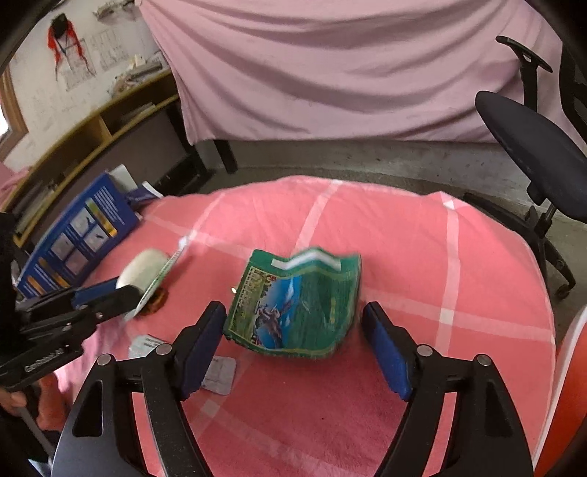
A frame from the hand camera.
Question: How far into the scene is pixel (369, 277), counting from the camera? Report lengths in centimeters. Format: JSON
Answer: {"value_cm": 13.2}

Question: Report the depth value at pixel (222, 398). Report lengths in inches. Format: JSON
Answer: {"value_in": 3.8}

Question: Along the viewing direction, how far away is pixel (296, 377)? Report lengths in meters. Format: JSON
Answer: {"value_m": 0.102}

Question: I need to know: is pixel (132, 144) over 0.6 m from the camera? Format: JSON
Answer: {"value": true}

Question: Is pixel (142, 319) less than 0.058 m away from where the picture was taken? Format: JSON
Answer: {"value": false}

